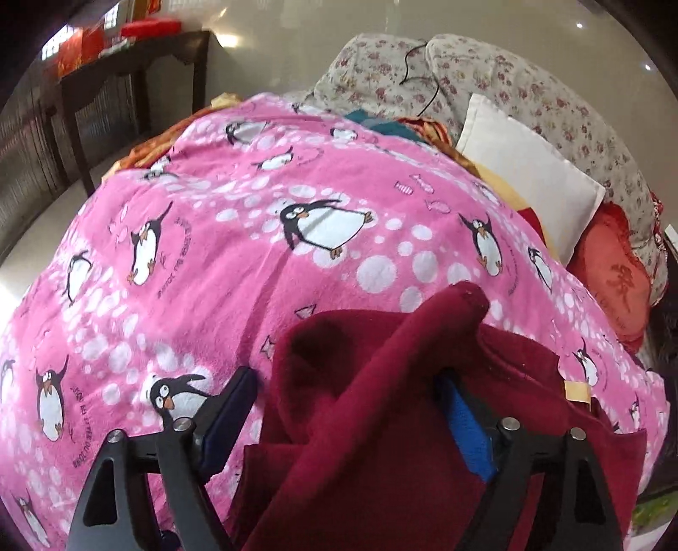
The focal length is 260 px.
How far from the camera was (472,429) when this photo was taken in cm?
7.2

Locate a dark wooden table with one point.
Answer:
(136, 68)

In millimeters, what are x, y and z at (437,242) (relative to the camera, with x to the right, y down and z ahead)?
(59, -35, 150)

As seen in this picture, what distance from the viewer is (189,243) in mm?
127

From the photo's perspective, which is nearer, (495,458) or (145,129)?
(495,458)

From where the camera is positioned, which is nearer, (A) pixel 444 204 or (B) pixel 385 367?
(B) pixel 385 367

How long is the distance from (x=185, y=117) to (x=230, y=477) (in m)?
1.82

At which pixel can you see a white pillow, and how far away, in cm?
(530, 178), 39.3 cm

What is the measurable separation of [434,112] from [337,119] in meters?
0.32

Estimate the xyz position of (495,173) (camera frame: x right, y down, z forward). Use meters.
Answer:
(0.315, -0.257, 0.418)

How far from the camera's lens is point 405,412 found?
0.10 metres

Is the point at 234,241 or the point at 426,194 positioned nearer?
the point at 234,241

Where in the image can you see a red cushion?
[610,271]

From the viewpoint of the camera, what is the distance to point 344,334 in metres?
0.10

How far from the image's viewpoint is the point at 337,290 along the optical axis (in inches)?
4.83

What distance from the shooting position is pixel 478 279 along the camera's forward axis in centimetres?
15.3

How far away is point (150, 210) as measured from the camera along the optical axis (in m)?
0.14

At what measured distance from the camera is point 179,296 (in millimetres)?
118

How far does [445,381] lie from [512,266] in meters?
0.14

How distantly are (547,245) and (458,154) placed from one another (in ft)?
0.82

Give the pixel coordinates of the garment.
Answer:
[382, 424]
